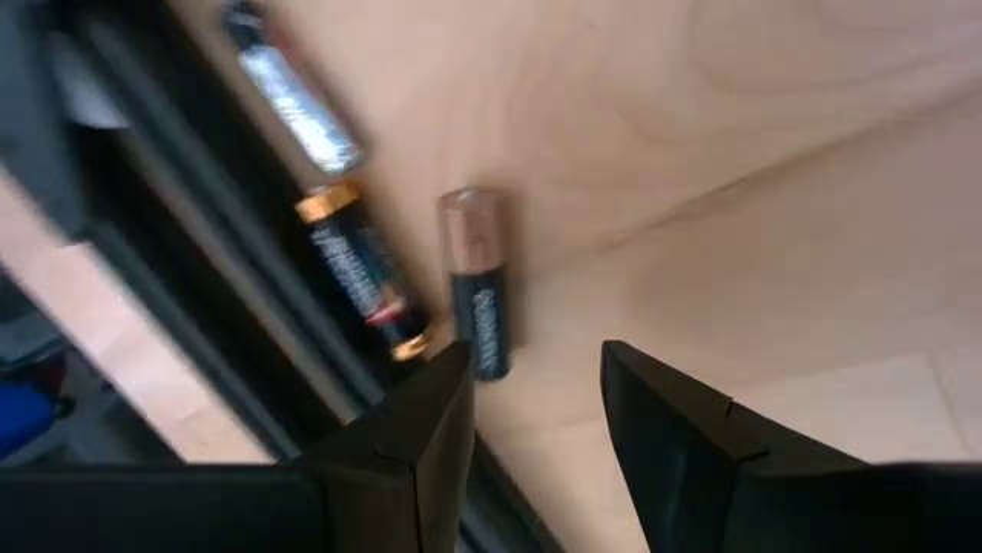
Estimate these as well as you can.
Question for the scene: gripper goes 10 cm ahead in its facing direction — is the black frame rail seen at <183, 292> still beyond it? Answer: no
